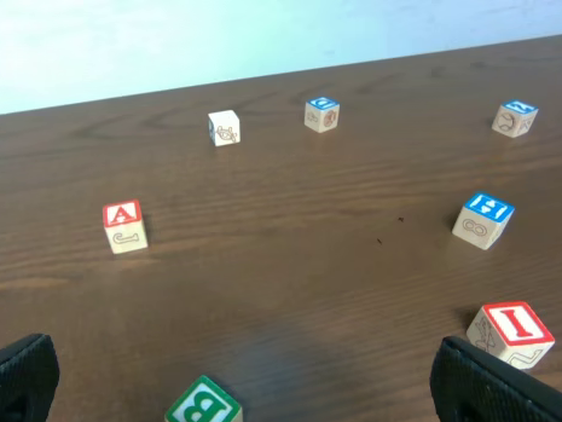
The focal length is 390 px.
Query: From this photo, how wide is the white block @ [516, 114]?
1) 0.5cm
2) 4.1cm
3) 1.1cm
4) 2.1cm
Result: 2
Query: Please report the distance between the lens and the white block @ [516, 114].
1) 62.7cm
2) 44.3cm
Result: 2
